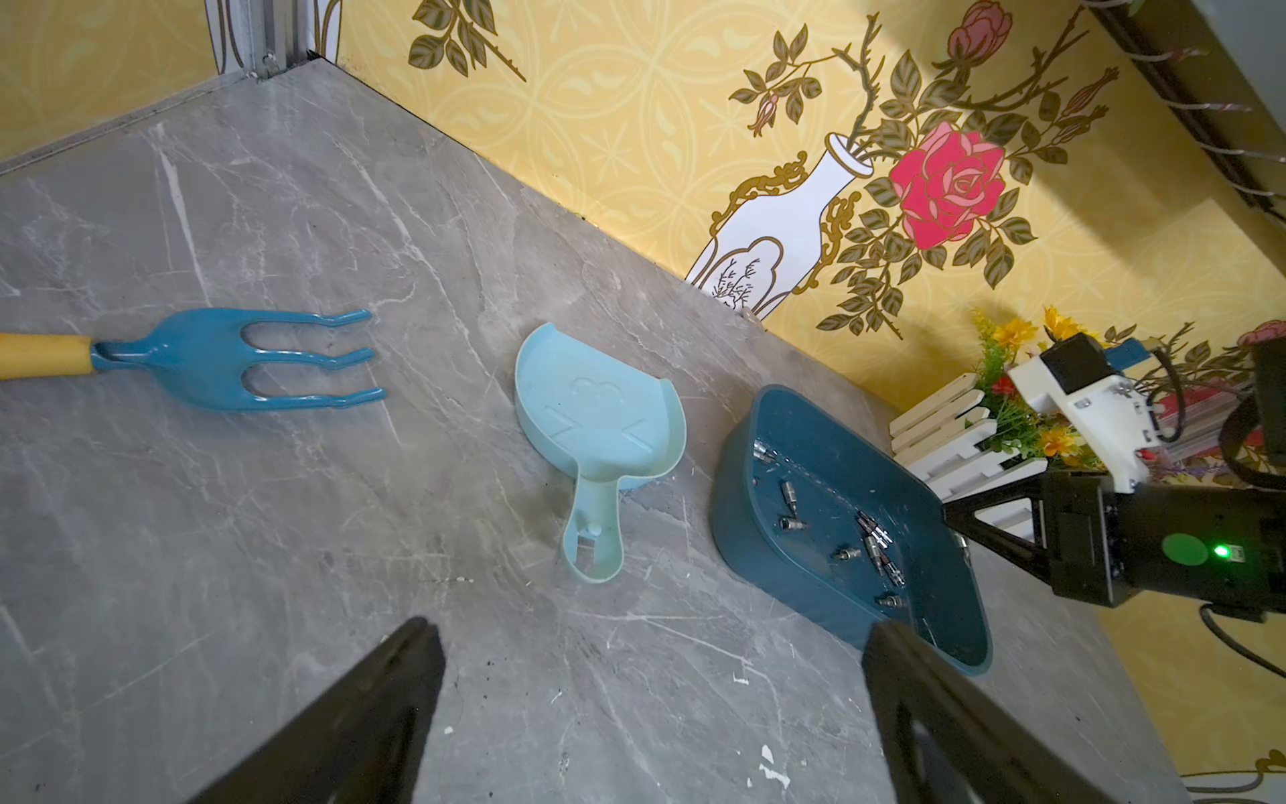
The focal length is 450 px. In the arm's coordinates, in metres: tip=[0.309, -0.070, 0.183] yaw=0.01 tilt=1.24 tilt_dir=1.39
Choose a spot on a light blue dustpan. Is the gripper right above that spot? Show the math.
Light blue dustpan: pixel (600, 417)
Going straight down, the gripper lands at: (460, 739)
Error right in the picture ≈ 0.057 m
Error up in the picture ≈ 0.202 m
Picture right, in the arm's axes = (cos(yaw), sin(yaw)) = (cos(0.01), sin(0.01)) = (1.000, 0.010)
Picture up, in the arm's axes = (-sin(yaw), cos(yaw)) = (-0.010, 1.000)
Move = error right * picture right + error up * picture up = 0.057 * (1.000, 0.010) + 0.202 * (-0.010, 1.000) = (0.055, 0.203) m
Goal = tip + move = (0.309, -0.070) + (0.055, 0.203) = (0.364, 0.133) m
Length of the move = sqrt(0.055^2 + 0.203^2) = 0.210 m
Lined up (within 0.02 m)? 0.210 >= 0.02, so no
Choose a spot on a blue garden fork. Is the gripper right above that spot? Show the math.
Blue garden fork: pixel (198, 356)
Going straight down, the gripper lands at: (460, 739)
Error right in the picture ≈ -0.176 m
Error up in the picture ≈ 0.143 m
Picture right, in the arm's axes = (cos(yaw), sin(yaw)) = (cos(0.01), sin(0.01)) = (1.000, 0.010)
Picture up, in the arm's axes = (-sin(yaw), cos(yaw)) = (-0.010, 1.000)
Move = error right * picture right + error up * picture up = -0.176 * (1.000, 0.010) + 0.143 * (-0.010, 1.000) = (-0.177, 0.141) m
Goal = tip + move = (0.309, -0.070) + (-0.177, 0.141) = (0.132, 0.071) m
Length of the move = sqrt((-0.177)^2 + 0.141^2) = 0.226 m
Lined up (within 0.02 m)? 0.226 >= 0.02, so no
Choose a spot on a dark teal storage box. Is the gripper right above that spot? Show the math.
Dark teal storage box: pixel (846, 478)
Going straight down, the gripper lands at: (460, 739)
Error right in the picture ≈ 0.317 m
Error up in the picture ≈ 0.213 m
Picture right, in the arm's axes = (cos(yaw), sin(yaw)) = (cos(0.01), sin(0.01)) = (1.000, 0.010)
Picture up, in the arm's axes = (-sin(yaw), cos(yaw)) = (-0.010, 1.000)
Move = error right * picture right + error up * picture up = 0.317 * (1.000, 0.010) + 0.213 * (-0.010, 1.000) = (0.315, 0.216) m
Goal = tip + move = (0.309, -0.070) + (0.315, 0.216) = (0.624, 0.146) m
Length of the move = sqrt(0.315^2 + 0.216^2) = 0.382 m
Lined up (within 0.02 m)? 0.382 >= 0.02, so no
